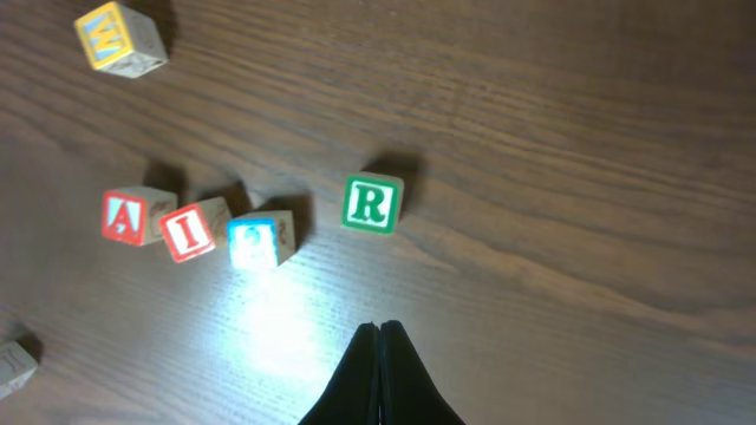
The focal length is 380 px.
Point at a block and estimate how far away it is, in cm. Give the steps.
Location: (119, 37)
Endpoints: (86, 55), (154, 26)
Span in pixels = sqrt((154 - 86)**2 + (55 - 26)**2) = 74 px
Actual span ~ 4.3 cm
Depth = focal length * actual span / span in pixels = 380 * 4.3 / 74 = 22.1 cm
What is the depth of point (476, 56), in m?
0.218
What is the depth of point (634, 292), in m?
0.224
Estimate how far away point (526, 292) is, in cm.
23.4
